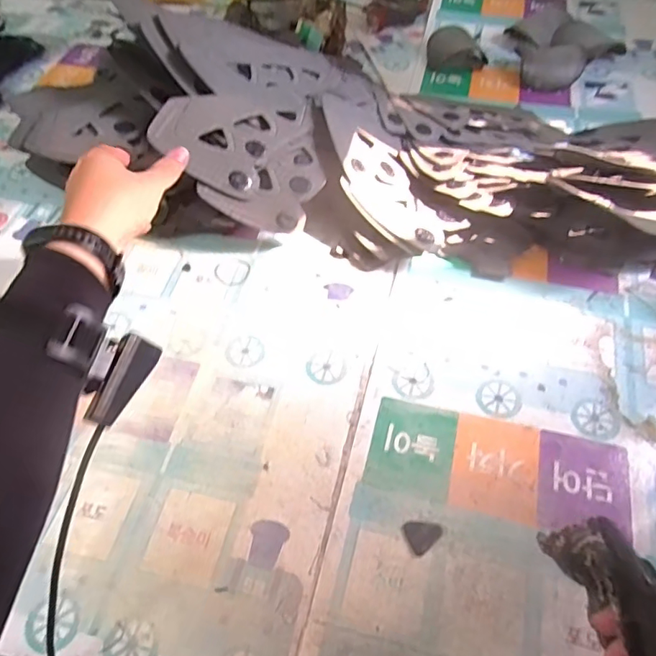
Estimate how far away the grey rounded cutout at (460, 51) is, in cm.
80.0
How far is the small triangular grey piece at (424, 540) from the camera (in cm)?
40.7
